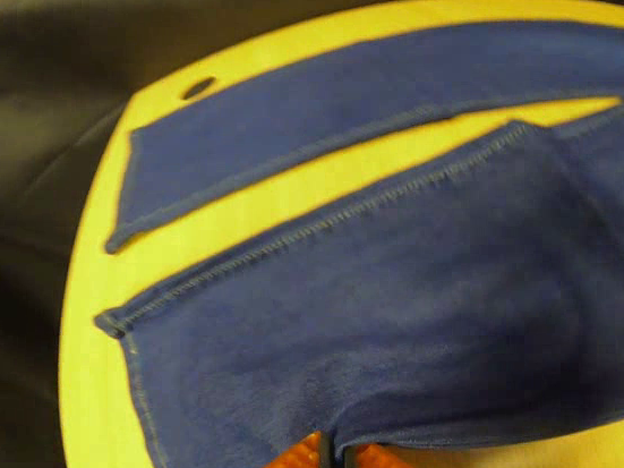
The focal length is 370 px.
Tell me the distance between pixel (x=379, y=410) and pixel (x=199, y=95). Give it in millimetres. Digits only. 350
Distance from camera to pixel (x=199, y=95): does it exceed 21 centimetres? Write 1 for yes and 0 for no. 1
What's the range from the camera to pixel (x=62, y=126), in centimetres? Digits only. 37.2
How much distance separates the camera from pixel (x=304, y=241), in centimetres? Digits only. 19.7
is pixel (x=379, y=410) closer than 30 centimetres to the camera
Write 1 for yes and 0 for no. 1
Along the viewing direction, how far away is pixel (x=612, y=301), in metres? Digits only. 0.120
